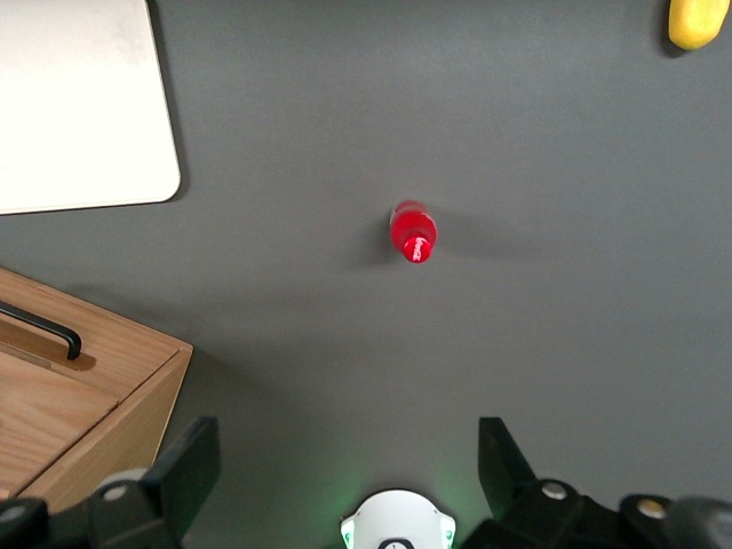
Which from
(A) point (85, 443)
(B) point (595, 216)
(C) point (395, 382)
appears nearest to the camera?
(A) point (85, 443)

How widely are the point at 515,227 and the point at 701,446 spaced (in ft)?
1.57

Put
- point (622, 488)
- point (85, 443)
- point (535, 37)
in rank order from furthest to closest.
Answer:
1. point (622, 488)
2. point (535, 37)
3. point (85, 443)

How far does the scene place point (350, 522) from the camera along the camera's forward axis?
0.72 metres

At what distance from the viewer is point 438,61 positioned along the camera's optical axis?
0.55 m

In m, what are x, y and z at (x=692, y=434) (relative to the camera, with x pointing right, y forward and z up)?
(0.506, 0.688, -0.251)

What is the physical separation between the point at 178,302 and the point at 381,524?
453mm

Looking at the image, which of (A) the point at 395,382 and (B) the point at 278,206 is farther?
(A) the point at 395,382

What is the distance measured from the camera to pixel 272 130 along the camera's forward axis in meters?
0.57

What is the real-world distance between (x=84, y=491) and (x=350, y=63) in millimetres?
568

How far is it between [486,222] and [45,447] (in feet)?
1.80

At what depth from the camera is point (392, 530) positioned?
65.4cm

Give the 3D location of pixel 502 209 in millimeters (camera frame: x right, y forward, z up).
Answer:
(178, 597, 88)

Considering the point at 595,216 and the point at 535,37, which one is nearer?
the point at 535,37

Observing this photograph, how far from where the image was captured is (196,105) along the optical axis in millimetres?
568

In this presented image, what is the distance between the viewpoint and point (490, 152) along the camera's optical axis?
22.68 inches

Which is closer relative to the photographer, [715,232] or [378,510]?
[715,232]

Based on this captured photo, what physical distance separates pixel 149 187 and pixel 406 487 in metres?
0.61

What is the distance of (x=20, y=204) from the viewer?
609mm

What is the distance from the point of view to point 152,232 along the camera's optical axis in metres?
0.62

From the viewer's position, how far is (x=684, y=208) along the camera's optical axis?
590mm

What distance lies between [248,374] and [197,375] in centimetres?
8.1

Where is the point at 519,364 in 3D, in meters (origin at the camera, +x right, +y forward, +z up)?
(0.223, 0.661, -0.135)
